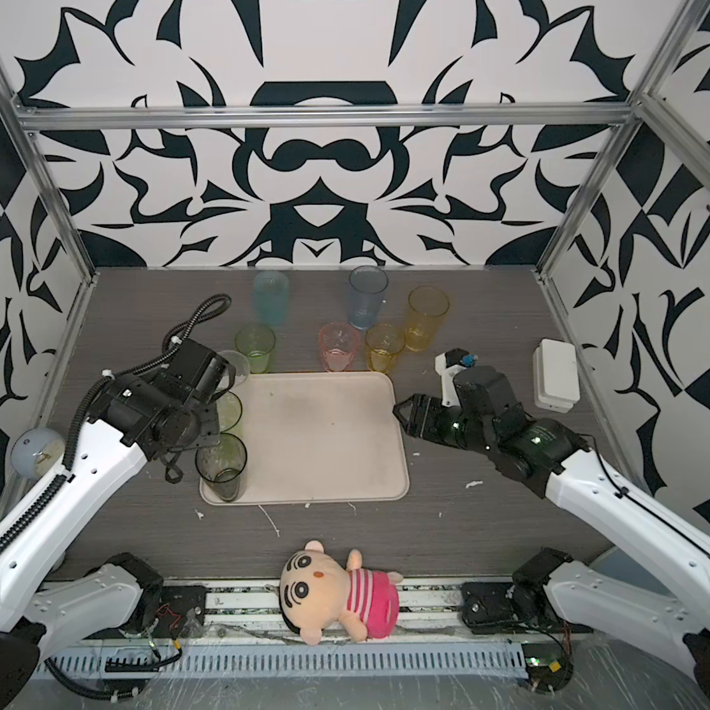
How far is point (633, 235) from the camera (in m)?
0.973
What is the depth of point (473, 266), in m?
1.294
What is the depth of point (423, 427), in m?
0.707
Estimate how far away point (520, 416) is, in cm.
61.8
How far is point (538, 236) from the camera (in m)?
1.214
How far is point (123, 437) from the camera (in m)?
0.474
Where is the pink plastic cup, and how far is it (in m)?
(339, 342), 0.987 m
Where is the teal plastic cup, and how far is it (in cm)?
(270, 286), 110.1 cm
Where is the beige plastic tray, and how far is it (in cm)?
(311, 439), 94.8 cm
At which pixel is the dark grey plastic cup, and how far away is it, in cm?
(222, 466), 87.5 cm
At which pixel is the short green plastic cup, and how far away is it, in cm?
(256, 342), 104.6 cm
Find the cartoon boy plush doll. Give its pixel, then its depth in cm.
(319, 592), 70.5 cm
